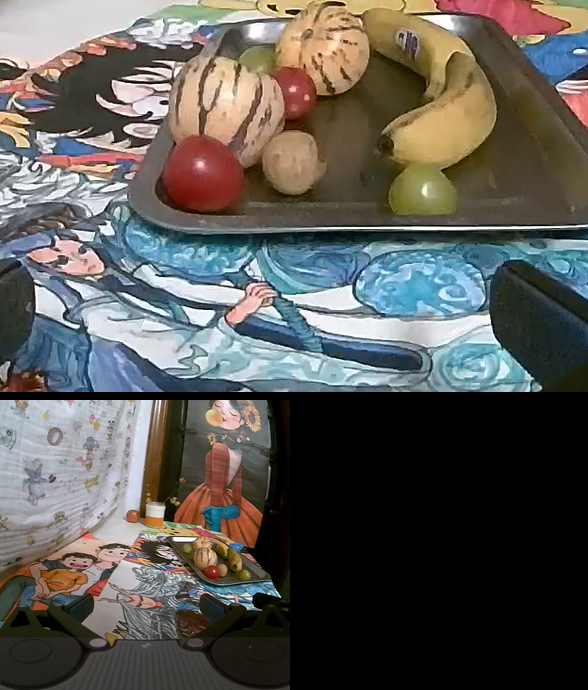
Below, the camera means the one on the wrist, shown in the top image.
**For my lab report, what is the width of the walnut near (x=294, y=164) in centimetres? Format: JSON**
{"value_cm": 2.4}

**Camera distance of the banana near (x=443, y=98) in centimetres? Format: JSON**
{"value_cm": 31.8}

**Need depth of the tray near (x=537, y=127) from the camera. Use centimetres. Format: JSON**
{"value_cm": 34.0}

